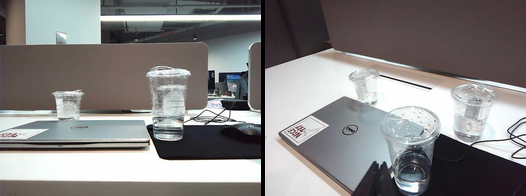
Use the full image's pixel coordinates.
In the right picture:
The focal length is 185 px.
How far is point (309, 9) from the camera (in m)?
3.322
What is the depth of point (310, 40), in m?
3.477
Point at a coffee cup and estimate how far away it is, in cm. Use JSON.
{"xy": [410, 151], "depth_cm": 27.3}
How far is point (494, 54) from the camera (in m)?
0.620
